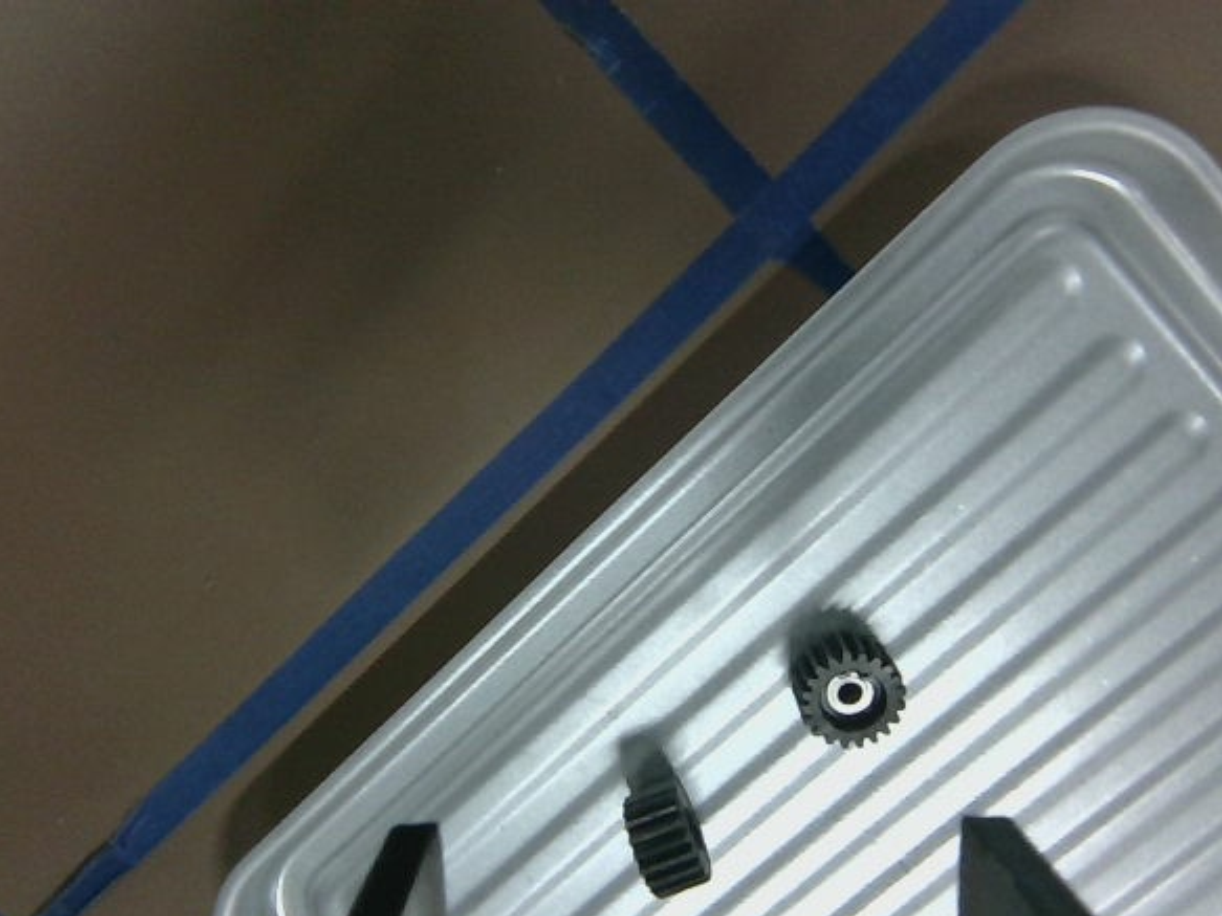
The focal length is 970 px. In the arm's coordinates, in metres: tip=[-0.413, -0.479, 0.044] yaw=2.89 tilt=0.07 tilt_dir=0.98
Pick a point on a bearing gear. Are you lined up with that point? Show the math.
Bearing gear: at (845, 680)
Going straight down, the gripper lands at: (685, 731)
Error right in the image ≈ 0.032 m
Error up in the image ≈ 0.015 m
Image right, in the arm's axes = (cos(yaw), sin(yaw)) = (cos(2.89), sin(2.89)) = (-0.969, 0.249)
Image up, in the arm's axes = (-sin(yaw), cos(yaw)) = (-0.249, -0.969)
Move = error right × image right + error up × image up = 0.032 × (-0.969, 0.249) + 0.015 × (-0.249, -0.969) = (-0.035, -0.007) m
Target = tip + move = (-0.413, -0.479) + (-0.035, -0.007) = (-0.448, -0.486) m
Distance to move = √((-0.035)² + (-0.007)²) = 0.036 m
Lined up (within 0.02 m)? 0.036 ≥ 0.02, so no
